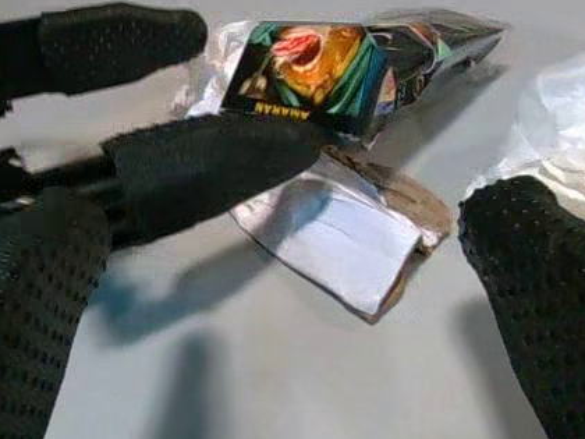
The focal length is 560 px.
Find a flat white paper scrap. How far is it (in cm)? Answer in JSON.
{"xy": [334, 239], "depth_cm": 15.2}
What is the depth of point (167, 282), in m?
0.170
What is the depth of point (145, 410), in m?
0.138
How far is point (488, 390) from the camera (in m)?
0.121
